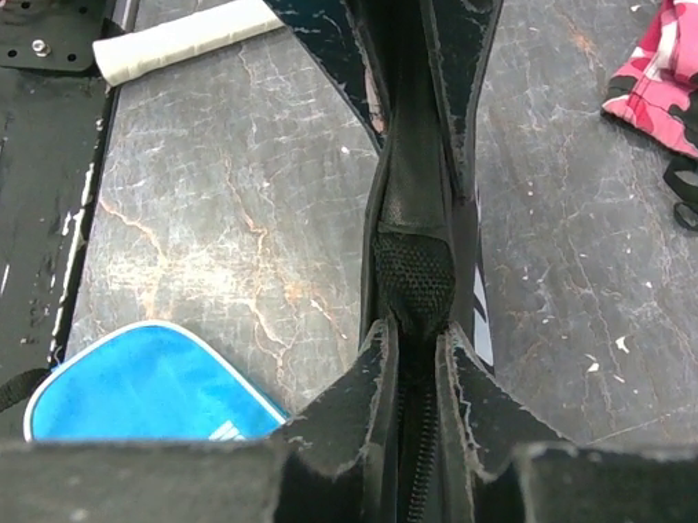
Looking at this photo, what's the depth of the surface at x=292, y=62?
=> 44.1 centimeters
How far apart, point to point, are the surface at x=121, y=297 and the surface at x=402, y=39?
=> 29.5 centimeters
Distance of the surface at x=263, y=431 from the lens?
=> 34.6 centimeters
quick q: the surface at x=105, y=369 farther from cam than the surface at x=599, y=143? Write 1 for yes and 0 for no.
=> 0
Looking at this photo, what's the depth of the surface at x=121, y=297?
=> 39.7 centimeters
